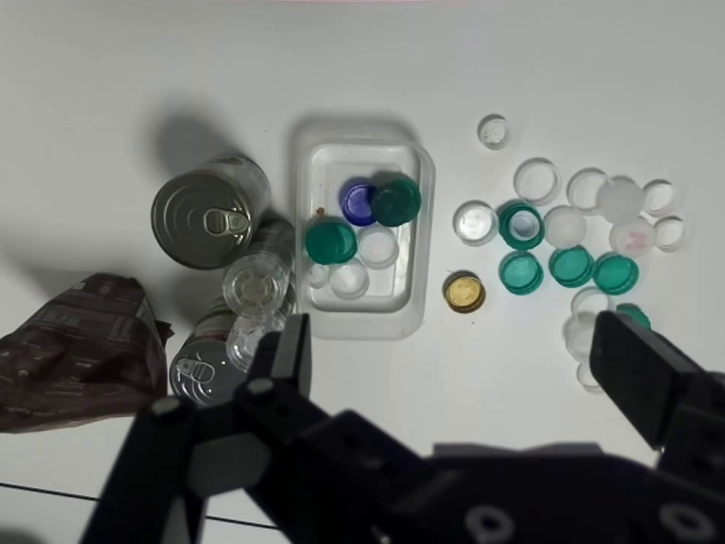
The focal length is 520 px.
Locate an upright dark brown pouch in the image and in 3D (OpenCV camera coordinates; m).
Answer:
(57, 356), at (-0.243, 0.067, 0.408)

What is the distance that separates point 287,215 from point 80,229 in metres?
0.198

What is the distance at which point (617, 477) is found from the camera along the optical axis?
84mm

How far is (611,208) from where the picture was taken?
48.9 cm

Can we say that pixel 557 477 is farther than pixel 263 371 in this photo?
No

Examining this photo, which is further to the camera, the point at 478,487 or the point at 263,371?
the point at 263,371

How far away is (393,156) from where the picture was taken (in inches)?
18.58

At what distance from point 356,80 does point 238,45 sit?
0.343ft

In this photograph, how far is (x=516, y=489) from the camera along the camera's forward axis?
8.2cm

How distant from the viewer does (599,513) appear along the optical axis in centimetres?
7.7

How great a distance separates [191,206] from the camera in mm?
375

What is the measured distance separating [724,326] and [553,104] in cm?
30.0

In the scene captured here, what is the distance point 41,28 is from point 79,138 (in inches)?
3.60

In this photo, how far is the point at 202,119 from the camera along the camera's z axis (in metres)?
0.455

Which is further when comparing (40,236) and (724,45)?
(40,236)

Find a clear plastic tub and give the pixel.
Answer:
(364,326)

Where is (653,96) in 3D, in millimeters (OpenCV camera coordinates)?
(256, -155, 461)

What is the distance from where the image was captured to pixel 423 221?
1.609 ft

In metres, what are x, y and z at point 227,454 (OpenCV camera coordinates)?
(-0.028, 0.038, 0.108)
